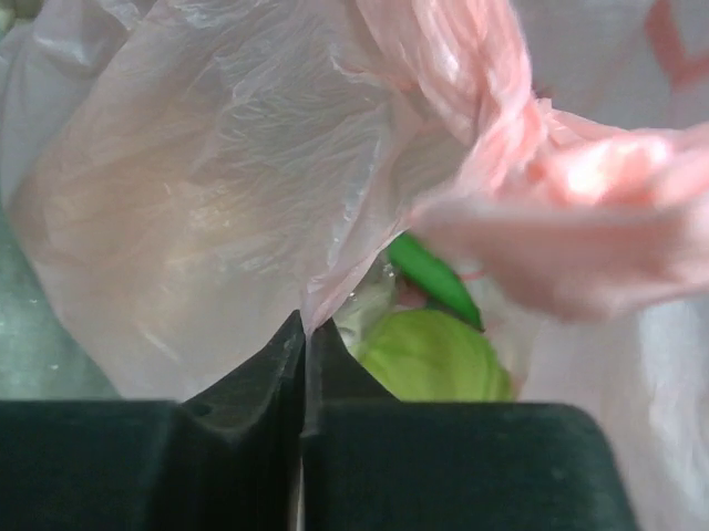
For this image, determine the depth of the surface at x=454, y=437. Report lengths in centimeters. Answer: 3.3 cm
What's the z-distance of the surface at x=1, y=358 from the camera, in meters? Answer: 0.245 m
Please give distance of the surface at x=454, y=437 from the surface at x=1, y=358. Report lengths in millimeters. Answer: 291 mm
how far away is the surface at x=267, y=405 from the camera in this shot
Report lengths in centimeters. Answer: 7.6 cm
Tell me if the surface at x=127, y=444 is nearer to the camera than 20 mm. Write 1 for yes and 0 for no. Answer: 0
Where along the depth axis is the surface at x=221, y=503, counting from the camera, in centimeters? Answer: 4.7 cm
